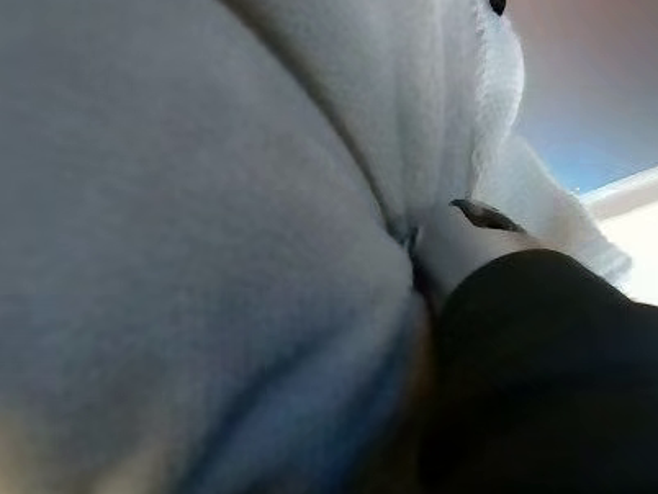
> Determine whether the surface at 295,152 is located at a distance greater than 20 centimetres from the camera. Reply YES or NO.
NO
> Where along the depth axis is the surface at 401,80, counting from the camera in centimeters?
9
> Tell me the distance between the surface at 401,80 and the surface at 270,239. Answer in centimeters.
4
> Where along the depth axis is the surface at 360,159, counting from the camera in centimeters?
8
